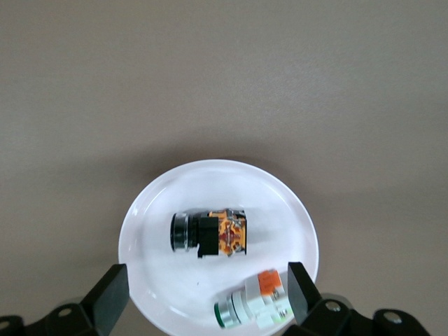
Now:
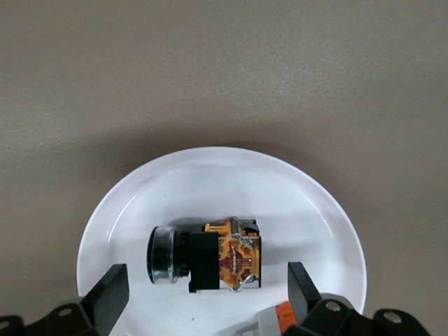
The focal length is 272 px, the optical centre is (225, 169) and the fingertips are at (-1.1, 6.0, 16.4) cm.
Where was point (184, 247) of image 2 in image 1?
[195, 226]
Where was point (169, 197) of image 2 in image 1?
[184, 193]
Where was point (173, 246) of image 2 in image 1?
[187, 226]
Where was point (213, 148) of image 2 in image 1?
[216, 160]
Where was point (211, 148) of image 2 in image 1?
[214, 160]
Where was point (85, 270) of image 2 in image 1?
[124, 245]
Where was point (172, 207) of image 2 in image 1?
[186, 200]
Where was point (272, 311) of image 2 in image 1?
[255, 277]
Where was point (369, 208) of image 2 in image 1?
[323, 203]
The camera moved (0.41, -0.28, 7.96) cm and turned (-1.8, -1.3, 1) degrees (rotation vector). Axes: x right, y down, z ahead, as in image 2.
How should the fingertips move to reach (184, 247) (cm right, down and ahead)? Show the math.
Same point in image 1: (195, 226)
Lens distortion: small
Corrected for the turn = (195, 226) rotated by (1.8, 1.3, -1) degrees = (202, 217)
Disparity in y = 217 - 247 = -30 px
Pixels from centre = 217 - 169 = 48 px
Depth = (focal length * move down - pixels from centre * move ahead) / disparity = (272 * (-0.28) - 48 * 7.96) / (-30) = (-76.16 - 382.08) / (-30) = -458.24 / (-30) = 15.3 cm
Right of the camera = (x - centre x) * depth / focal length = (184 - 225) * 15.3 / 272 = -2.3 cm
Down from the camera = (y - centre y) * depth / focal length = (247 - 169) * 15.3 / 272 = 4.4 cm
Offset = (right, down, depth) - fingertips = (-2.3, 4.4, 15.3) - (-1.1, 6.0, 16.4) = (-1.2, -1.6, -1.1) cm
Would the fingertips close on that exact spot? maybe
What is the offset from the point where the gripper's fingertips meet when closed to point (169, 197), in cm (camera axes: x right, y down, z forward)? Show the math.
Same point in image 1: (184, 193)
Lens distortion: small
Corrected for the turn = (184, 193) rotated by (1.8, 1.3, -1) degrees = (191, 185)
Disparity in x = 191 - 169 = 22 px
Pixels from centre = 191 - 225 = -34 px
Depth = (focal length * move right - pixels from centre * move ahead) / disparity = (272 * 0.41 - (-34) * 7.96) / 22 = (111.52 - (-270.64)) / 22 = 382.16 / 22 = 17.4 cm
Right of the camera = (x - centre x) * depth / focal length = (169 - 225) * 17.4 / 272 = -3.6 cm
Down from the camera = (y - centre y) * depth / focal length = (197 - 169) * 17.4 / 272 = 1.8 cm
Offset = (right, down, depth) - fingertips = (-3.6, 1.8, 17.4) - (-1.1, 6.0, 16.4) = (-2.5, -4.2, 1.0) cm
Would the fingertips close on that exact spot? no
